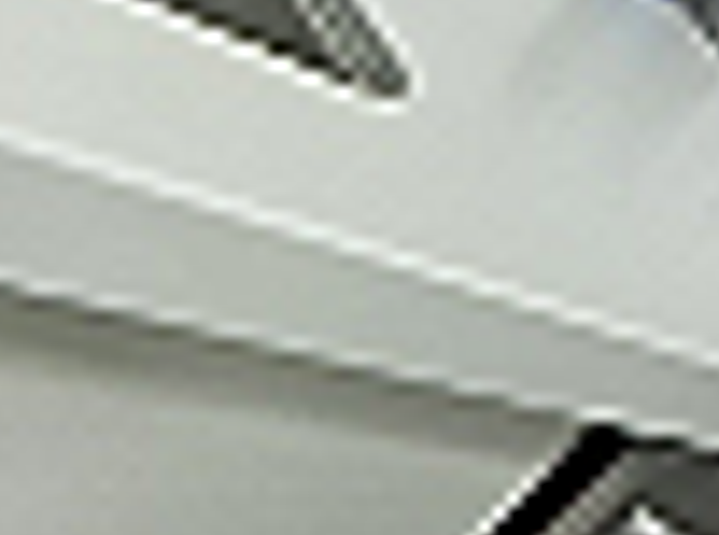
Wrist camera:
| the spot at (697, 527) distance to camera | 21.4 in |
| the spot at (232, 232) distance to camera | 12.6 in |
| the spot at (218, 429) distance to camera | 16.8 in |
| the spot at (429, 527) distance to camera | 20.0 in |
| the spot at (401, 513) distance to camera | 19.5 in |
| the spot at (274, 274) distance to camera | 13.2 in |
